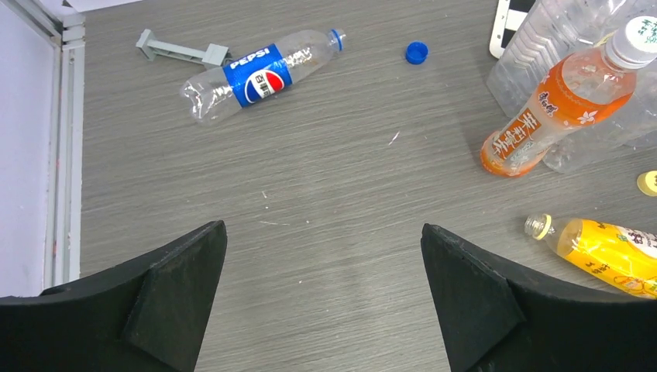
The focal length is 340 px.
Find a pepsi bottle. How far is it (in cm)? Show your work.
Position in the image: (226, 88)
Edge pixels: (191, 106), (341, 31)
Apparent size = sqrt((341 - 191)^2 + (106 - 31)^2) = 168 px
True size ≈ 22.6 cm
Distance = focal length * true size / apparent size = 340 * 22.6 / 168 = 45.7 cm
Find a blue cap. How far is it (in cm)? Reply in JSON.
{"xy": [418, 49], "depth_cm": 48.2}
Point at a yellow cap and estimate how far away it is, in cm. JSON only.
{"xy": [646, 182], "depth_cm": 40.4}
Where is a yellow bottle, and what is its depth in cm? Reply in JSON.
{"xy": [612, 251], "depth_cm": 34.3}
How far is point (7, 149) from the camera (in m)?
0.44
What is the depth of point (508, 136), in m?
0.35
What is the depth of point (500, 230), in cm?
40.4
